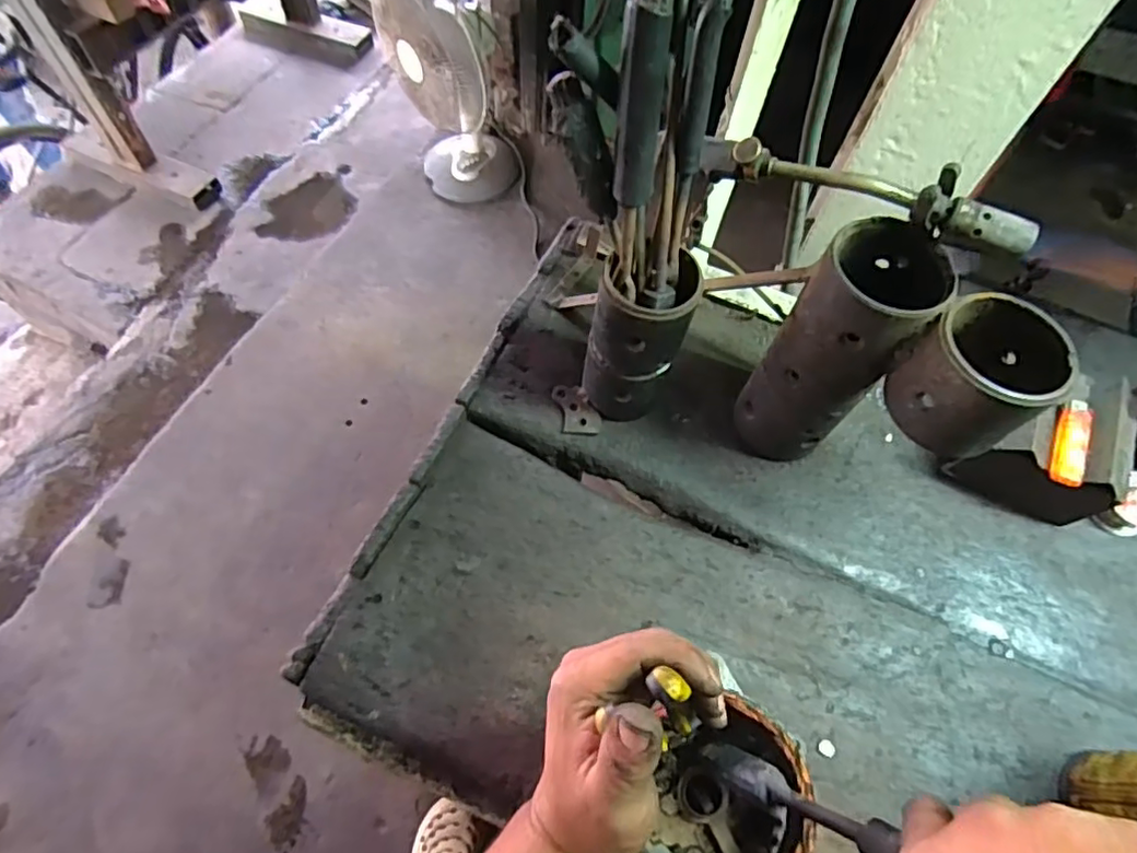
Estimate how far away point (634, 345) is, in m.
0.532
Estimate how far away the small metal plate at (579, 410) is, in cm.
63.0
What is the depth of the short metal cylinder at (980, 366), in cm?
43.9
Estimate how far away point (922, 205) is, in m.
0.433
